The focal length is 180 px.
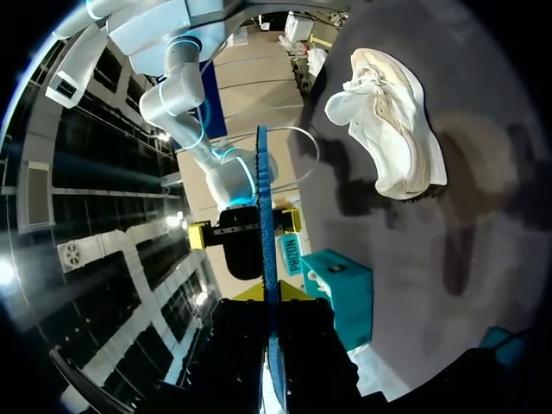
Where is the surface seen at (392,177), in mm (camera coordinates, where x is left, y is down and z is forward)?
(-165, -47, 213)

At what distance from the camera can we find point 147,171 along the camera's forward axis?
4.404 metres

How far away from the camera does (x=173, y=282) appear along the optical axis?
4706mm

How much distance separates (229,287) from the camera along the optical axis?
257.5 cm

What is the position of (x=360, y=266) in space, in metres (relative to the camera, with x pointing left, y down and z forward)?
(-0.275, 0.175, 0.516)

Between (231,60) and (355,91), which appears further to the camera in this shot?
(231,60)

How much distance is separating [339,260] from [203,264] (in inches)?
244.37

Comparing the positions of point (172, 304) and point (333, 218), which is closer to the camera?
point (333, 218)

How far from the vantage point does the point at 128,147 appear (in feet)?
11.664

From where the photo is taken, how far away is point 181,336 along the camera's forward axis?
402.3 centimetres

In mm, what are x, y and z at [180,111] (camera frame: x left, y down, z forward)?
(255, -271, 396)

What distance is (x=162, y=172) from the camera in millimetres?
5197

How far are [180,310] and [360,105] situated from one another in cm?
621.9

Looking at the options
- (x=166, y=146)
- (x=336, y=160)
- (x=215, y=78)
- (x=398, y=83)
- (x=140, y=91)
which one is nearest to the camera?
(x=398, y=83)

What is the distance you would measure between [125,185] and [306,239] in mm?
4551

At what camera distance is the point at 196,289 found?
5779 millimetres

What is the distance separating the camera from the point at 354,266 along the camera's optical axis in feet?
1.733

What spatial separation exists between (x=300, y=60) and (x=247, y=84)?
82.9 cm

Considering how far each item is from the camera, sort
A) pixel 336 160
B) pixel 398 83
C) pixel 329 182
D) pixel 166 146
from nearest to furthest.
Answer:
pixel 398 83 → pixel 336 160 → pixel 329 182 → pixel 166 146

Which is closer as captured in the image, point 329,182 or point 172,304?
point 329,182

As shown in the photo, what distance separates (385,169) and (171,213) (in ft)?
20.977

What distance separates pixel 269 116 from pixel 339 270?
211.6 centimetres

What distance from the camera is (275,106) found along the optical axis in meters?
2.145
